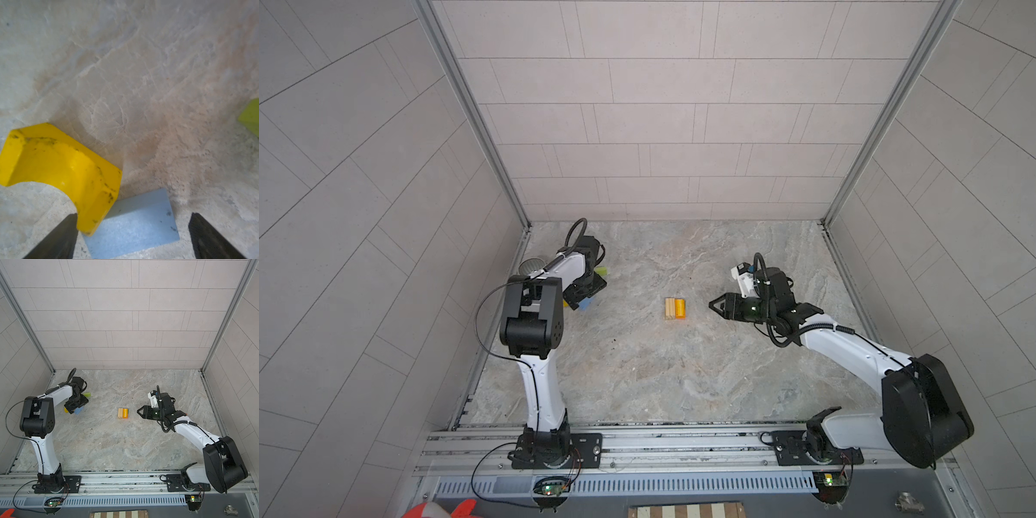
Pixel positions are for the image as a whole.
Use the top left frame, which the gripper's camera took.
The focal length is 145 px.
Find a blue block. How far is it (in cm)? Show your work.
Position in the image: (135, 221)
Endpoints: (84, 239), (173, 213)
Apparent span = √((173 - 84)² + (239 - 213)²) = 93 px
Physical span ≈ 6.0 cm
Distance from the camera = focal length × physical span / apparent span = 145 × 6.0 / 93 = 9.4 cm
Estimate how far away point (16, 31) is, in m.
0.084
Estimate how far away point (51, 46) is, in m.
0.085
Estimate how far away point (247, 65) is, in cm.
8.4
